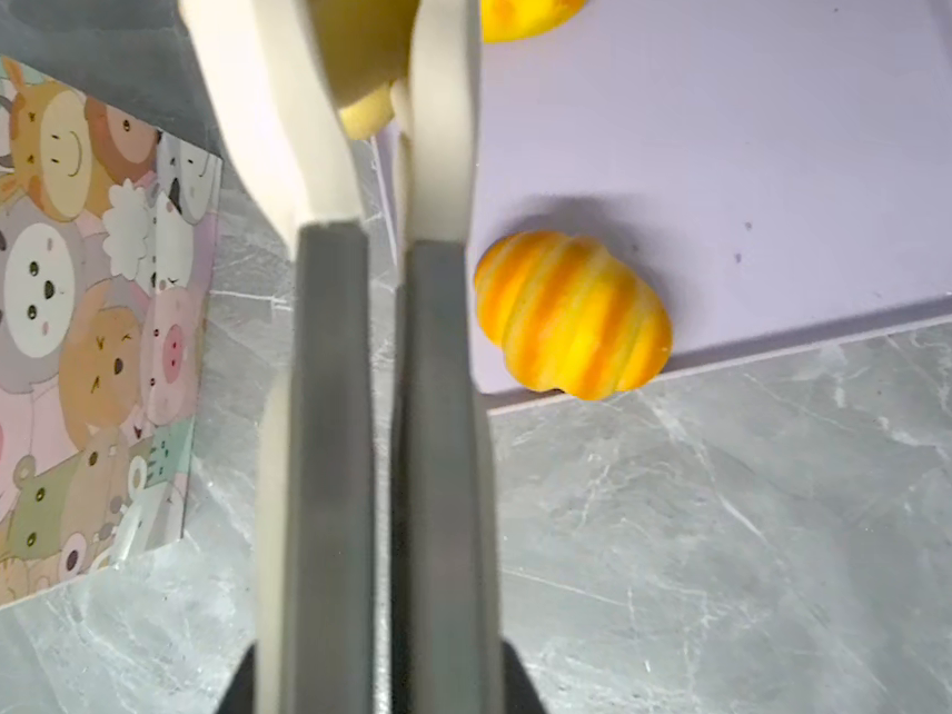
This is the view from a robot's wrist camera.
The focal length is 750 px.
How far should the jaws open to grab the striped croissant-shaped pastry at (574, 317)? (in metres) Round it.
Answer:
Looks like 0.06 m.
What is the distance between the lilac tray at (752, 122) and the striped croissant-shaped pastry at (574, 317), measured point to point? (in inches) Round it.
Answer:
Roughly 5 in in a straight line.
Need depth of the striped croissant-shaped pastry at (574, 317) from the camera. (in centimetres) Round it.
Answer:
32 cm from the camera.
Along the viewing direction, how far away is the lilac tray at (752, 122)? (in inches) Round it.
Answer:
About 14 in.
